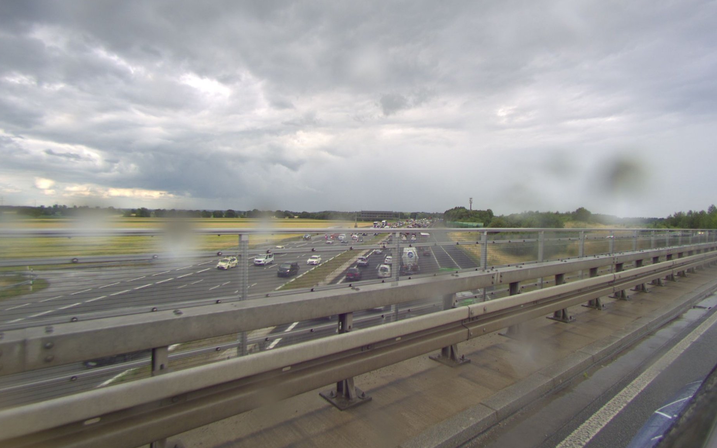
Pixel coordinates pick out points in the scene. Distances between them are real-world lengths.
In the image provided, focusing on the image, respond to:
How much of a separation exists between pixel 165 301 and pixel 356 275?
76.1 ft

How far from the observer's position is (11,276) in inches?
1903

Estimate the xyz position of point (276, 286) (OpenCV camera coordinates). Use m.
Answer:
(-10.56, 7.67, 49.48)

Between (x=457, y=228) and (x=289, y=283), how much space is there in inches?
1691

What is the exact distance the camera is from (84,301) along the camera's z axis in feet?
122

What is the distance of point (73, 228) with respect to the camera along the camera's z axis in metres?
2.65

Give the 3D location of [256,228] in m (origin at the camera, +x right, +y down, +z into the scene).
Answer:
(-0.93, 0.03, 3.54)

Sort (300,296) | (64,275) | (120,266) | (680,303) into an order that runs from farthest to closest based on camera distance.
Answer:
(300,296) → (680,303) → (120,266) → (64,275)

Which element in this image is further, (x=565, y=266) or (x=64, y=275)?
(x=565, y=266)

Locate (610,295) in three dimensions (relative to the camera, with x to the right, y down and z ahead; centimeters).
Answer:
(474, 129, 724)

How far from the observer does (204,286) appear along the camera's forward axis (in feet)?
155

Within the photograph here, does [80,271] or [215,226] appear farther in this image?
[215,226]

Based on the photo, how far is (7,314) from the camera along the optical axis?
105ft

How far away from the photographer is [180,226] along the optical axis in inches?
123

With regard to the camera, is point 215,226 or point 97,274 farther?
point 215,226

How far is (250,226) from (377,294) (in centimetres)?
3502

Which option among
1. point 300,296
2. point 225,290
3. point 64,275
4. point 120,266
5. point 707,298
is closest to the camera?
point 64,275

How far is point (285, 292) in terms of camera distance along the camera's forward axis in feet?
134

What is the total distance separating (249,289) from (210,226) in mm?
45289

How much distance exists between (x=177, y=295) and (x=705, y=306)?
43.4 metres

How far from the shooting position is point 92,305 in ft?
119

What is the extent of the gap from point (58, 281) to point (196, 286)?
157 ft

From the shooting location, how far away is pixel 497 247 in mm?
6142
